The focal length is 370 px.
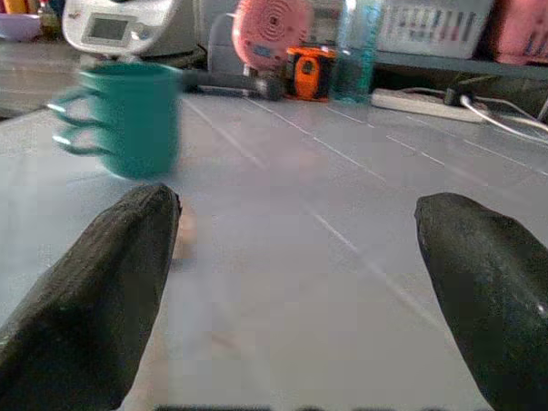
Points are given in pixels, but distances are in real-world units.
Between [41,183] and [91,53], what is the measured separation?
0.688 m

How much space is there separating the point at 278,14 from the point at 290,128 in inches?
11.01

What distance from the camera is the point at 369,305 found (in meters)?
0.213

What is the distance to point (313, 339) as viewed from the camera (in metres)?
0.186

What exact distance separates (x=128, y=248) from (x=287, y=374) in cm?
12.5

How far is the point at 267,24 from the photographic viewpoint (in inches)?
25.34

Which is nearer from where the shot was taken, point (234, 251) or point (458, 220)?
point (458, 220)

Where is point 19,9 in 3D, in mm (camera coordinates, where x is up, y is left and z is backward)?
(582, 755, -1058)

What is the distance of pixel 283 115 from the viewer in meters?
0.544

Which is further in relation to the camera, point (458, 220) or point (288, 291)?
point (288, 291)

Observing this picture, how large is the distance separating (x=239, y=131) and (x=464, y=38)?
1.548 ft

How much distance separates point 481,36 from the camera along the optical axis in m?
0.676

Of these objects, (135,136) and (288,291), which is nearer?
(288,291)

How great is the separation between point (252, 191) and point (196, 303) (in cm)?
14.0

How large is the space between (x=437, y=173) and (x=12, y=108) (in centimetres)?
56.3

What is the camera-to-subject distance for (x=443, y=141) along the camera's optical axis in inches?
19.75

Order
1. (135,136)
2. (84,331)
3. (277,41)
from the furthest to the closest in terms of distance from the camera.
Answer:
1. (277,41)
2. (135,136)
3. (84,331)

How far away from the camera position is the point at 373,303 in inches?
8.44

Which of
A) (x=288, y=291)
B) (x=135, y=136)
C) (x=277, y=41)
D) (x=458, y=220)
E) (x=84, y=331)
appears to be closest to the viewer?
(x=84, y=331)

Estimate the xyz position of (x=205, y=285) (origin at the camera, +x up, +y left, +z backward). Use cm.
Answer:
(-4.6, 4.0, -21.4)

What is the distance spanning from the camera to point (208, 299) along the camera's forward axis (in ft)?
0.669

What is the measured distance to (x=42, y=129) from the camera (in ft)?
1.379

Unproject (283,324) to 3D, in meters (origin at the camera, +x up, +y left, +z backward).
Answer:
(-0.062, -0.005, -0.194)
